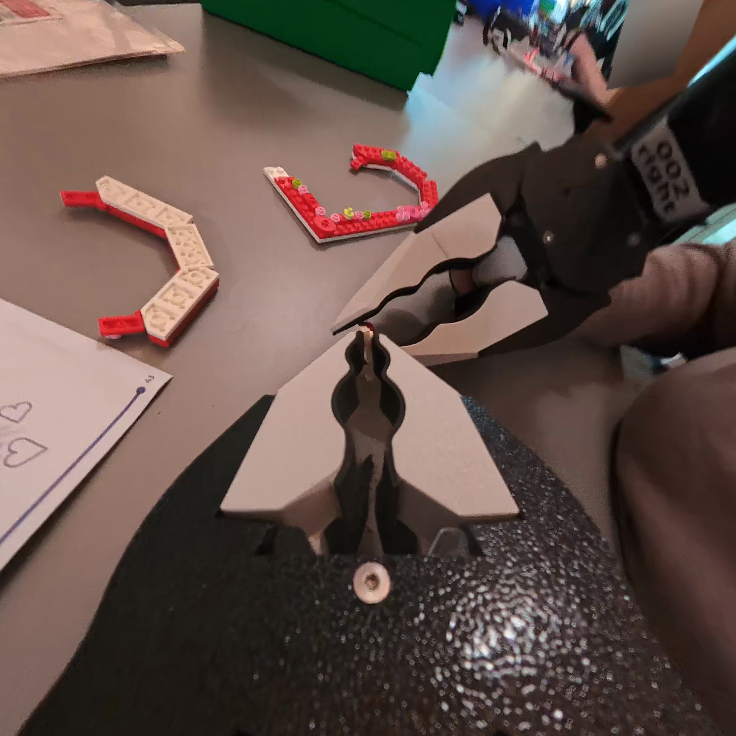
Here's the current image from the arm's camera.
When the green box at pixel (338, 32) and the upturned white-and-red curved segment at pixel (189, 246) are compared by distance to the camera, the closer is the upturned white-and-red curved segment.
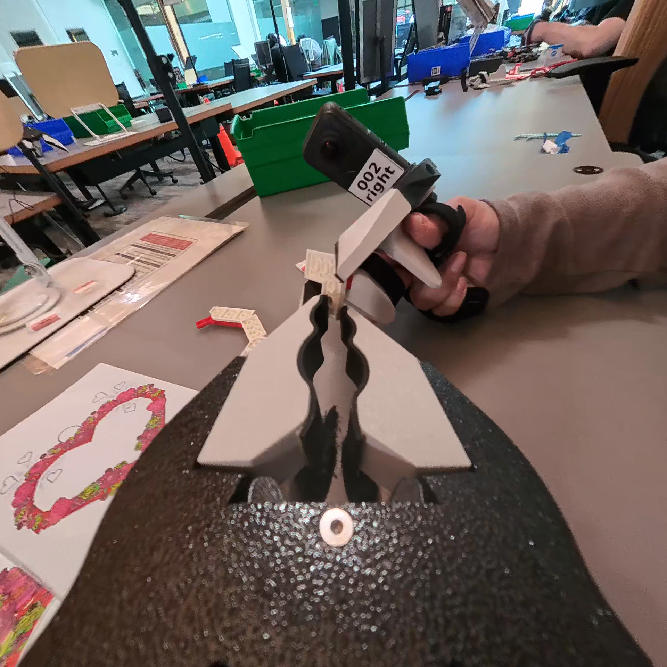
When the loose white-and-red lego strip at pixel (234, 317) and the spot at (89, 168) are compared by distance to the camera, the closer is the loose white-and-red lego strip at pixel (234, 317).
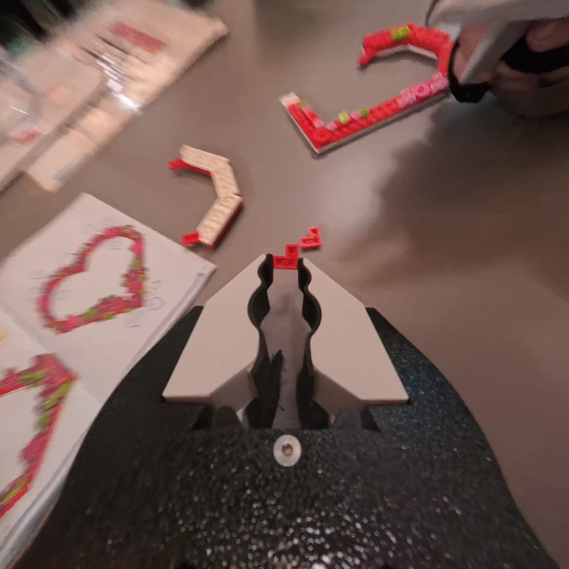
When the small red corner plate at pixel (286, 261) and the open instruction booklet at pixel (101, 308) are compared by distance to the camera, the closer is the small red corner plate.
